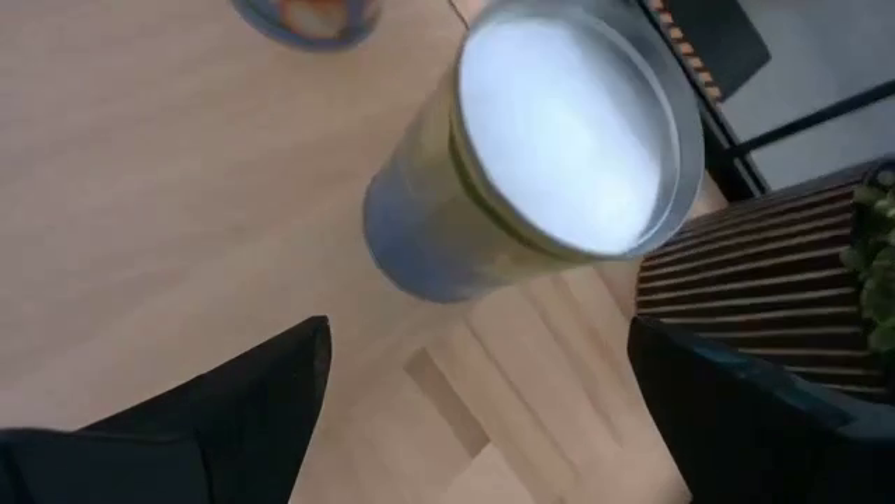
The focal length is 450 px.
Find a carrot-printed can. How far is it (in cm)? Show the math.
Pixel: (309, 23)
Edges: (252, 24), (374, 24)
Apparent span = 374 - 252 = 122 px
Actual span ≈ 4.7 cm
Depth = focal length * actual span / apparent span = 450 * 4.7 / 122 = 17.3 cm
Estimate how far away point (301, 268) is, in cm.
16.7
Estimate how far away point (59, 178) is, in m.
0.146
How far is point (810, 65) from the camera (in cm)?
203.4
